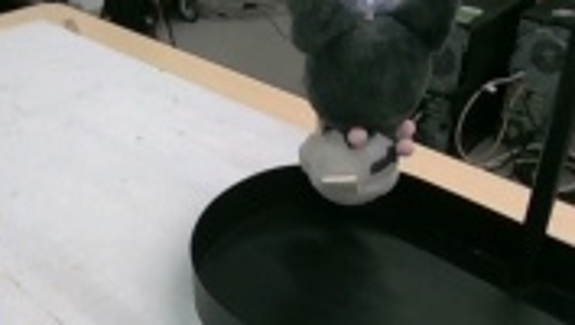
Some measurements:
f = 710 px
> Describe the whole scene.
A dark grey and pale stuffed toy is at the top of the view, over the rim of a black open container with a rounded end. The container is on a white tabletop with a light wood-coloured edge. Behind the table are dark equipment and some loose cables.
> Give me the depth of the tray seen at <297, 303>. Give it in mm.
362
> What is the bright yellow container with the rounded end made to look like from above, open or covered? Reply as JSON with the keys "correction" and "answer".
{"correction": "The container is black, not bright yellow.", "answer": "open"}
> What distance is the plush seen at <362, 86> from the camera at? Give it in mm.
341
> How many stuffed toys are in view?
There is one stuffed toy in view.
